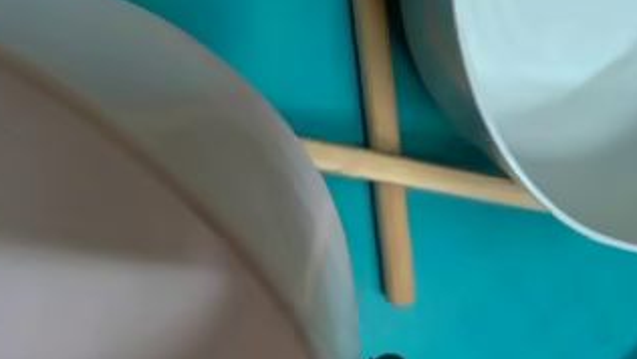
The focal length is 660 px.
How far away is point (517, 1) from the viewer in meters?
0.16

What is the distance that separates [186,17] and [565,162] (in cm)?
10.0

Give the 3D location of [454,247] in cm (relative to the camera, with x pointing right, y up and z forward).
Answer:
(3.6, -1.8, 17.3)

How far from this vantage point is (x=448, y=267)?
174 millimetres

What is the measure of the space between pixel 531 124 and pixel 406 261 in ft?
0.16

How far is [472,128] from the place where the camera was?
132 millimetres

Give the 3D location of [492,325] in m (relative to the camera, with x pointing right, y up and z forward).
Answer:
(0.049, -0.041, 0.183)

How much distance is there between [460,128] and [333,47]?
35 millimetres

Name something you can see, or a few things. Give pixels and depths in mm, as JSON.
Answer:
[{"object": "white bowl", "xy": [17, 251], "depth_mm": 115}]

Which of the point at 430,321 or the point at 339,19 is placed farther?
the point at 430,321

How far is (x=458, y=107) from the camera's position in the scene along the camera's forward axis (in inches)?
5.19

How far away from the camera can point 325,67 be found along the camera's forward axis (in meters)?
0.15

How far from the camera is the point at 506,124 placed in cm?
16.3

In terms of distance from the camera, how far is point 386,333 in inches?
6.77

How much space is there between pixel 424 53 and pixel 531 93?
0.04 meters

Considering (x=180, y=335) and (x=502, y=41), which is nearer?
(x=180, y=335)

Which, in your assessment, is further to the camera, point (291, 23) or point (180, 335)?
point (291, 23)

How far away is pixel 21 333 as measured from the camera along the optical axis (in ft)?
0.40
